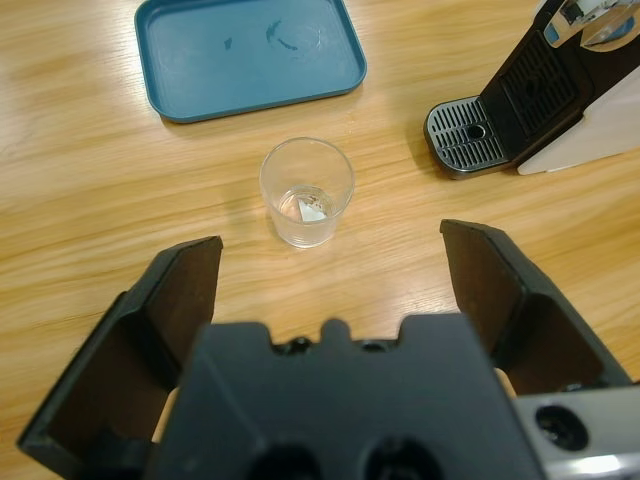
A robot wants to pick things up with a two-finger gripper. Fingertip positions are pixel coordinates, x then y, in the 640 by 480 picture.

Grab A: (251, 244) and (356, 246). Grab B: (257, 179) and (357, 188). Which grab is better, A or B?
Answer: B

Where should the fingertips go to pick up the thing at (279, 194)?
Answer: [[252, 180], [360, 187]]

